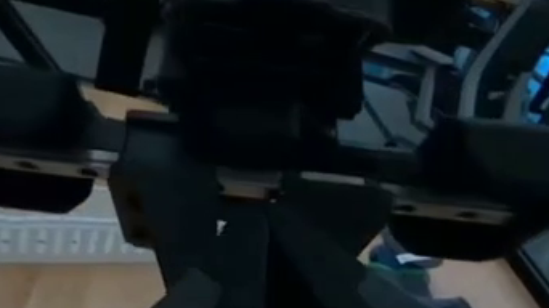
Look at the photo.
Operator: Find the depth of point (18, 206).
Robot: Around 7.0 in
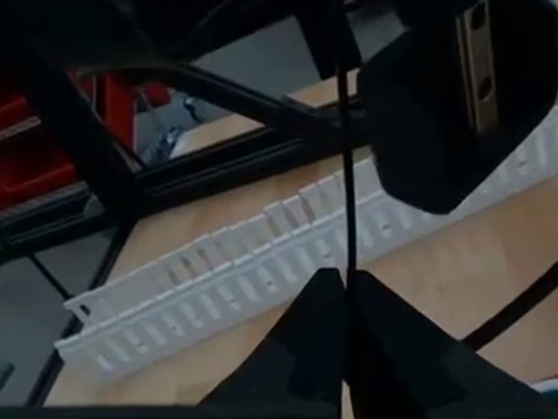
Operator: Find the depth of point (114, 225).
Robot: Around 21.4 in
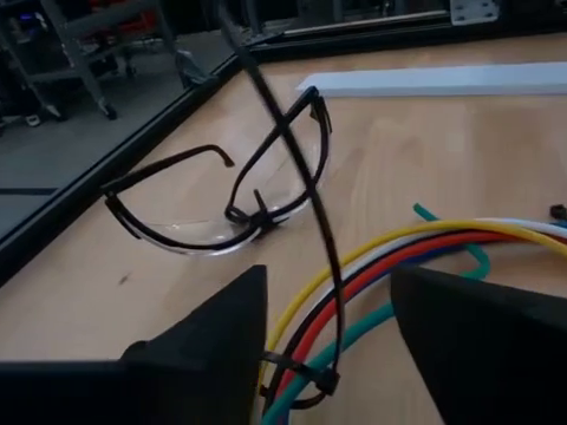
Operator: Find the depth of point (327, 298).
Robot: Around 7.4 in
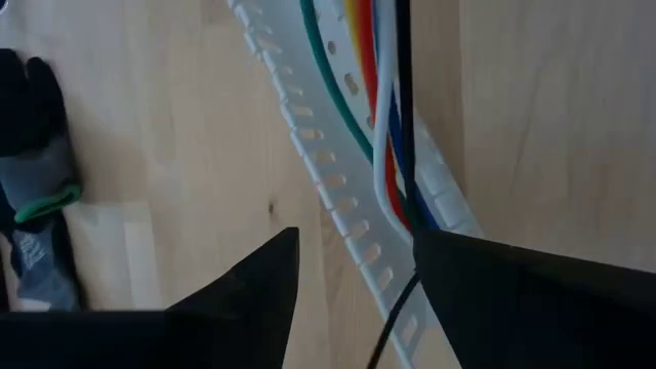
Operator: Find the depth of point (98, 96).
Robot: Around 12.2 in
